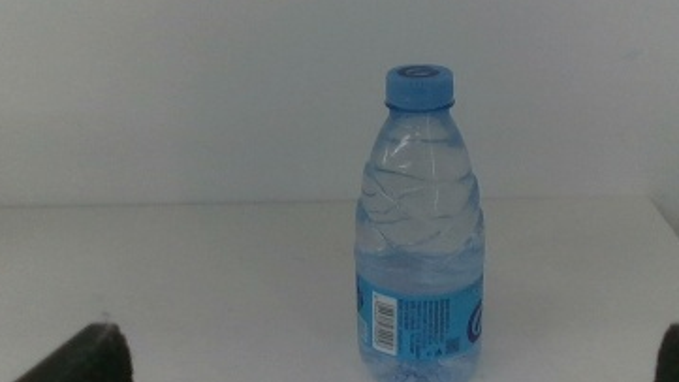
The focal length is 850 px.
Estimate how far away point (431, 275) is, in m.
0.399
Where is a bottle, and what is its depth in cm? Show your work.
Pixel: (420, 236)
Edge pixels: (356, 229), (482, 229)
Size in the image = 482 − 356 = 126 px
Physical size ≈ 6.0 cm
Distance = focal length × physical size / size in the image = 850 × 6.0 / 126 = 40.5 cm
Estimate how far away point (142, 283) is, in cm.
53.9
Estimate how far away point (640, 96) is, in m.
0.605
